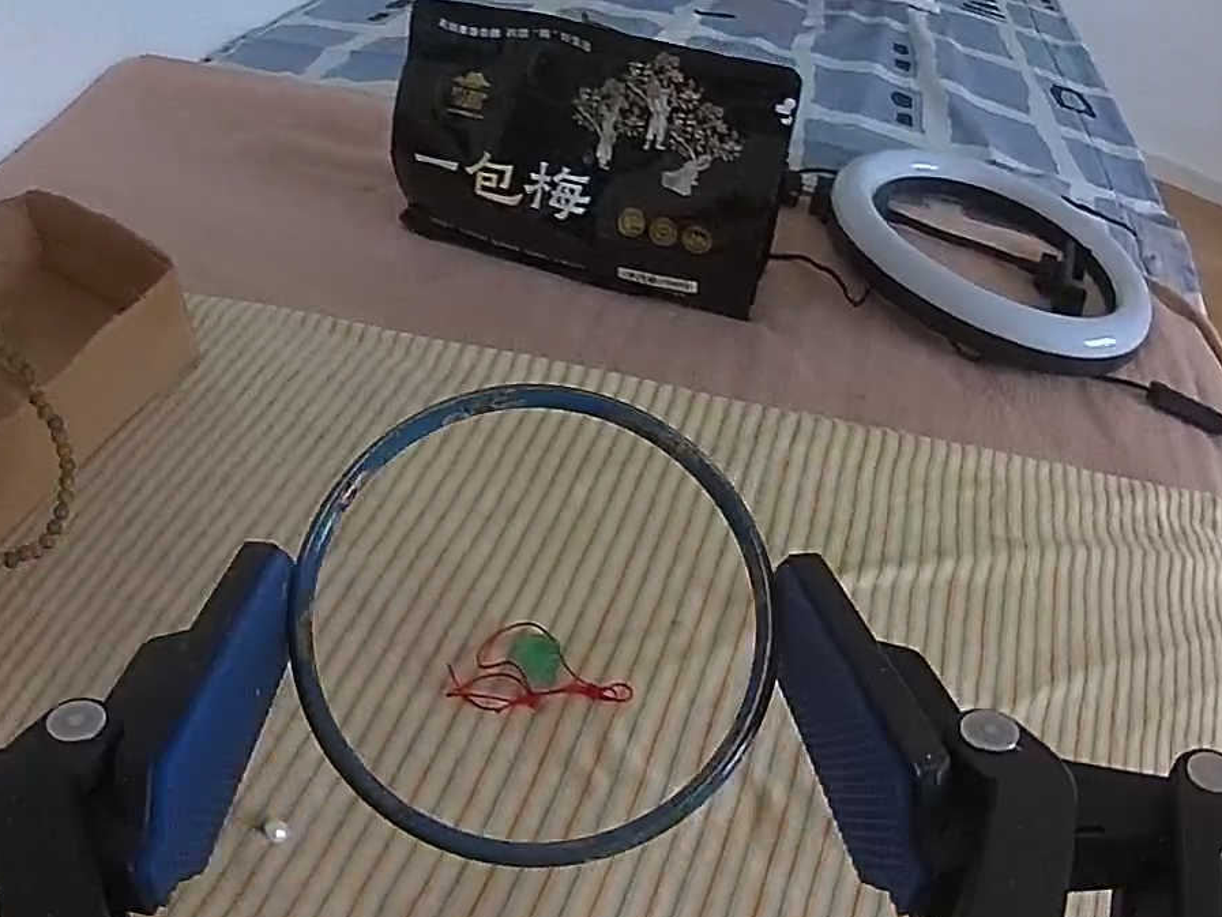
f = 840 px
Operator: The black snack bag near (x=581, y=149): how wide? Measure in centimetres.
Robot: approx. 14.7 cm
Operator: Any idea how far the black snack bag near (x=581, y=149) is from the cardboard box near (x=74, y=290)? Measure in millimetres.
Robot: approx. 325 mm
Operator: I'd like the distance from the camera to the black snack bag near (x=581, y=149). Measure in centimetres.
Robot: approx. 47.5 cm
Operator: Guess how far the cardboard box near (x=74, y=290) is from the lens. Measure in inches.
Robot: approx. 18.6 in
